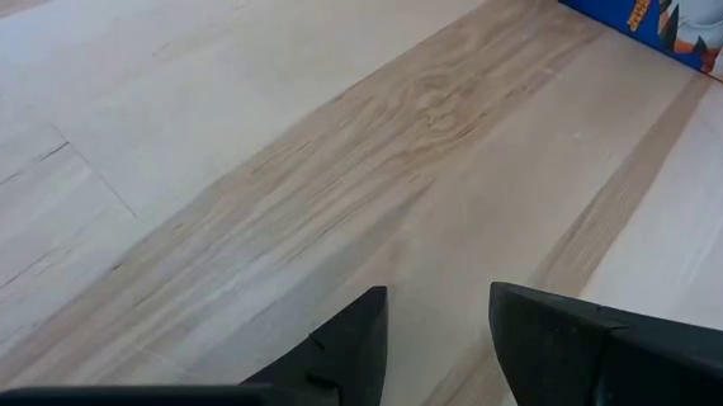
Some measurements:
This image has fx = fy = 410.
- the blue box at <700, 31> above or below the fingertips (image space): above
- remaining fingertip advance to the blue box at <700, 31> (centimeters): 9.5
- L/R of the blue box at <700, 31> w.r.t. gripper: right
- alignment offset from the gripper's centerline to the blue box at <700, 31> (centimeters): 11.7 to the right / 7.7 up
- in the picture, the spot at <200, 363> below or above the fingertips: below
